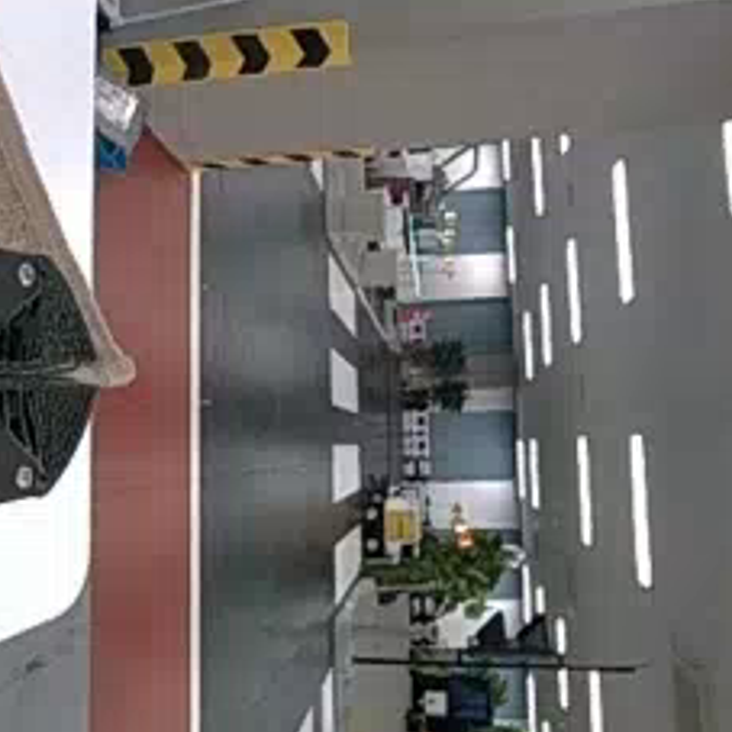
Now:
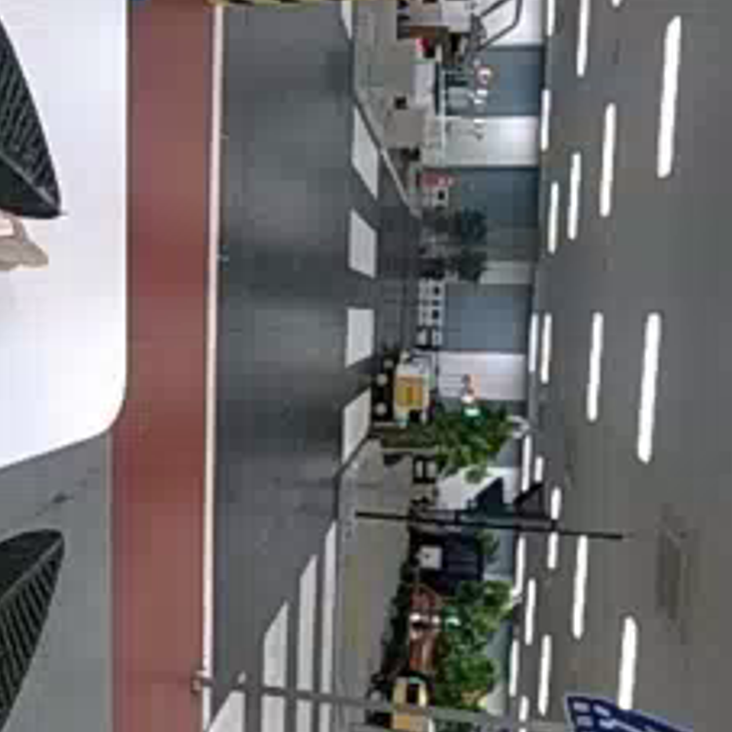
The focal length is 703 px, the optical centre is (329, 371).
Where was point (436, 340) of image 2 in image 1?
[424, 470]
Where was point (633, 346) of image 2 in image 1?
[620, 468]
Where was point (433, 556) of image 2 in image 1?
[438, 701]
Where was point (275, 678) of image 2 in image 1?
out of view
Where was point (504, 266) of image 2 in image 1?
[485, 393]
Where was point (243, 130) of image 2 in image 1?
[221, 281]
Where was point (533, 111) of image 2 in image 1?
[499, 247]
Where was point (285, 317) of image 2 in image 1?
[269, 459]
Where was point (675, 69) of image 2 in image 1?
[625, 205]
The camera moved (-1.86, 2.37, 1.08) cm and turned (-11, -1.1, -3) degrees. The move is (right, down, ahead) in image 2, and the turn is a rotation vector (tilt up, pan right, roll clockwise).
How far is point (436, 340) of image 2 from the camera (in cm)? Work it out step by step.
In image 1: (424, 470)
Lens distortion: small
Without the rotation = (424, 470) rotated by (11, 1.1, 3) degrees = (435, 340)
Shift in x = 435 − 436 = -1 px, too small to triangulate
Estimated depth ≈ 1498.3 cm
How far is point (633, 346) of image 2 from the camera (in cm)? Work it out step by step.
In image 1: (620, 468)
Lens distortion: small
Without the rotation = (620, 468) rotated by (11, 1.1, 3) degrees = (631, 348)
Shift in x = 631 − 633 = -2 px, too small to triangulate
Estimated depth ≈ 663.7 cm
